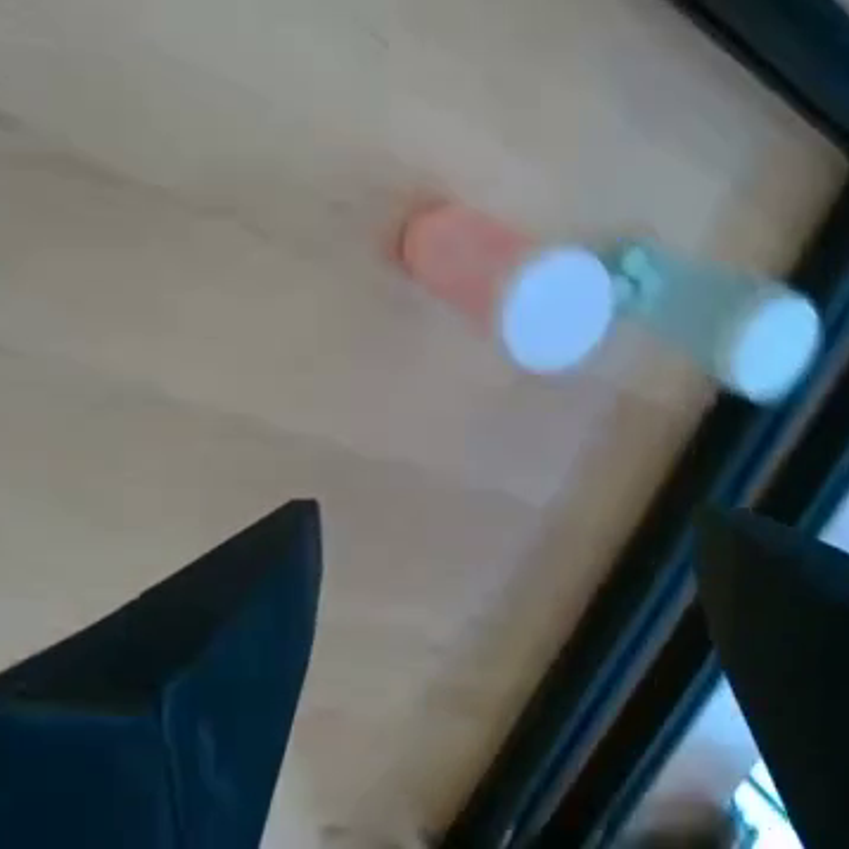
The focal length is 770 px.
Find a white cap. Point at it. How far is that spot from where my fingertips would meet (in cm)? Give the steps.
Where the fingertips would meet: pixel (499, 544), depth ≈ 10.9 cm
White cap: pixel (556, 299), depth ≈ 16.1 cm
Ahead = object depth − fingertip depth = 16.1 − 10.9 = 5.2 cm
Right of the fingertips ≈ 1.7 cm
Down from the fingertips ≈ -4.2 cm
Straight-line distance = √(ahead² + right² + down²) = √(5.2² + 1.7² + (-4.2)²) = 6.9 cm
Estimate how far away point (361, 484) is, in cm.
23.4
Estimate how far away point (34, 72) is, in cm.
15.7
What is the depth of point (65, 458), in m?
0.193
